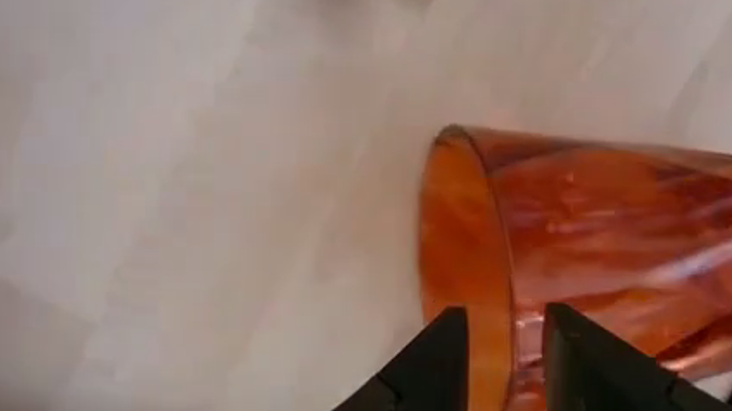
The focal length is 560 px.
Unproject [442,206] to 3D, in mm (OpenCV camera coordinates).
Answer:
(27, 0, 194)

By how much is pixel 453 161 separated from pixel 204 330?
0.108 meters

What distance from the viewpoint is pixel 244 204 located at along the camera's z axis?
203mm

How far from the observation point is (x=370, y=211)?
20.6 cm

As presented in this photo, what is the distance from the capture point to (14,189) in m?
0.199

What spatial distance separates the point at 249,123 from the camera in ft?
0.650

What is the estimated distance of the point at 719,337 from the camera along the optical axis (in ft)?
0.417

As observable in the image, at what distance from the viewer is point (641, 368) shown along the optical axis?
0.071 m

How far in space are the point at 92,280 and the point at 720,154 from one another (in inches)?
8.08

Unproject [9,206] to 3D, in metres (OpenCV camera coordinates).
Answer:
(-0.116, 0.001, 0.200)

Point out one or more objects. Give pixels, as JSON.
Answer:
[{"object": "red-orange patterned cup", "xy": [643, 263]}]

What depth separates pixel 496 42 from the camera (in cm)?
19.8

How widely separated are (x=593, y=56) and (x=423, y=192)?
0.265 feet

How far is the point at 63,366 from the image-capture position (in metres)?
0.208

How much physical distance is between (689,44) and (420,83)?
10.5 cm
